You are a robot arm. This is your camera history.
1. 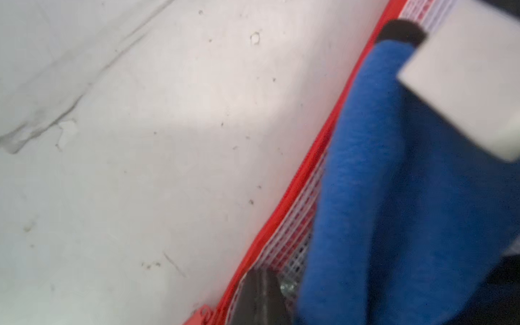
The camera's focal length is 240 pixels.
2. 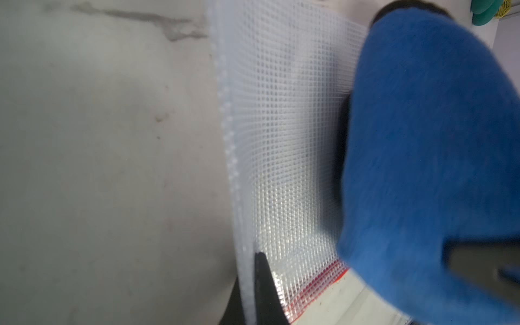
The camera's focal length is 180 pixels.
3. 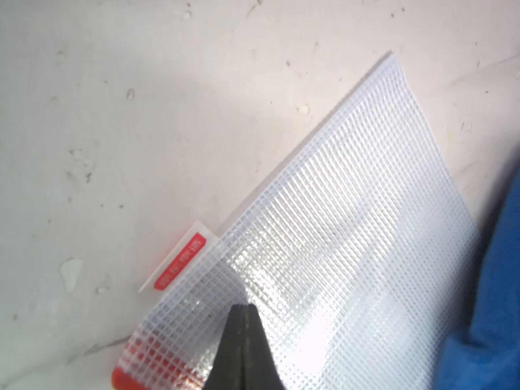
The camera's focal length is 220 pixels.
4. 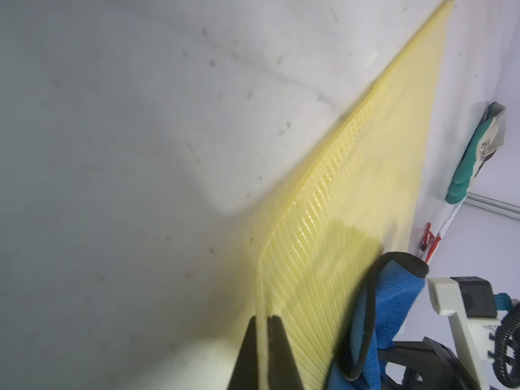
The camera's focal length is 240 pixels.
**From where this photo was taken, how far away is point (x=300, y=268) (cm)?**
~11.7 centimeters

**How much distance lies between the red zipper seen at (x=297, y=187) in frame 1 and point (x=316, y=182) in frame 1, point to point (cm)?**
~0.8 centimeters

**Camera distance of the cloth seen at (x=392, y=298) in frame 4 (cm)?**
~21.7 centimeters

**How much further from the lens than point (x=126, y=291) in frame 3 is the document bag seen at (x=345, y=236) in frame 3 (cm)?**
~3.1 centimeters

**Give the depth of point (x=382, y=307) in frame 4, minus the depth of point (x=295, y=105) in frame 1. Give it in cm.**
12.6 centimeters

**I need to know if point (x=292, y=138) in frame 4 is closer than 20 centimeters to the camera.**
Yes

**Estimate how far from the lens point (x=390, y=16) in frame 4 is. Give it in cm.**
~10.0 centimeters

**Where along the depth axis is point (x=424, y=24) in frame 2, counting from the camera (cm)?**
~7.9 centimeters

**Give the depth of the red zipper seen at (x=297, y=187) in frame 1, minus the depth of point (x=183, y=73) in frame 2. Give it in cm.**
2.7 centimeters

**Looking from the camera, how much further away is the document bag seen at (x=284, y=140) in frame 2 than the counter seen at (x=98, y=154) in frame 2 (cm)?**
~3.7 centimeters

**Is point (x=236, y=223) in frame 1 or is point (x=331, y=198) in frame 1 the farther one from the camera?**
Point (x=236, y=223) in frame 1

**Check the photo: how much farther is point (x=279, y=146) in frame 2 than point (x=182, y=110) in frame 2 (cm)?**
~2.4 centimeters

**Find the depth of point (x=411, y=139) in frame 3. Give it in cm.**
~11.8 centimeters

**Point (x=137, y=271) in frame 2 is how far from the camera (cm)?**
~6.9 centimeters

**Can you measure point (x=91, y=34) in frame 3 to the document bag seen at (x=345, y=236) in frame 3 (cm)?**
~12.4 centimeters

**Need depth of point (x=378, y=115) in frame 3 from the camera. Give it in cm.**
~10.9 centimeters

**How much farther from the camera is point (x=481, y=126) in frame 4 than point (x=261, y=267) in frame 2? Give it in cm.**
38.4 centimeters

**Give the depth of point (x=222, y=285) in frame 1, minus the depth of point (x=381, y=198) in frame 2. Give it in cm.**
2.0 centimeters

